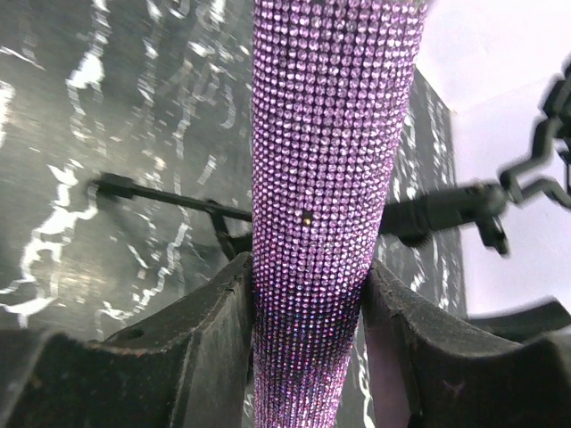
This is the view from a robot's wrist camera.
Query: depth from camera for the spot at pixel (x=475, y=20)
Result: 25.4 inches.
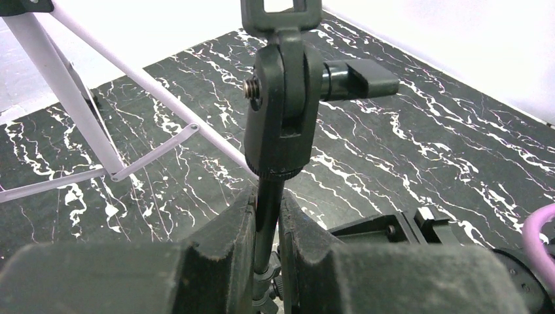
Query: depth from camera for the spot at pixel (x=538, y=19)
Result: 20.1 inches.
